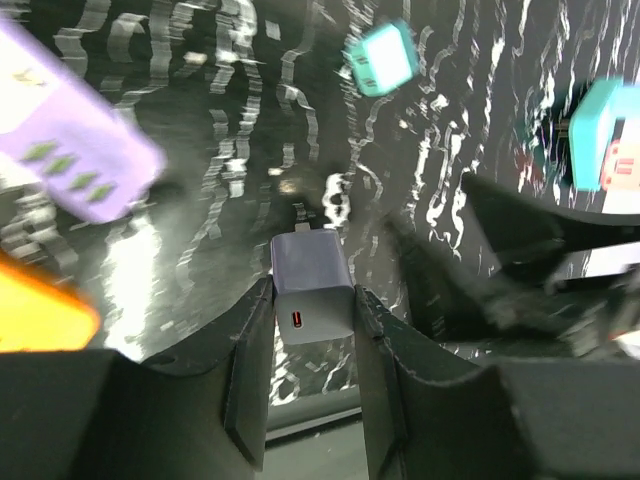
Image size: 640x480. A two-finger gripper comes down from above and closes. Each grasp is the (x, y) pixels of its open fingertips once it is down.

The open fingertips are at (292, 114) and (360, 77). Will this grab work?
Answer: No

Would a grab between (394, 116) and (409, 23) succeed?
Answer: No

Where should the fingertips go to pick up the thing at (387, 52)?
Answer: [[361, 25], [386, 95]]

